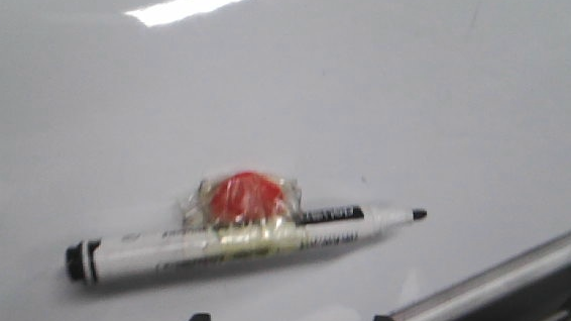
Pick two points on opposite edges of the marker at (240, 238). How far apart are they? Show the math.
Real size ≈ 15.4 cm
Edges: (67, 265), (426, 211)
Size in the image = √((426 − 67)² + (265 − 211)²) = 363 px
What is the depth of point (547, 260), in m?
0.268
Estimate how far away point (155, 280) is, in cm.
20.1
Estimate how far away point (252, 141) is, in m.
0.196
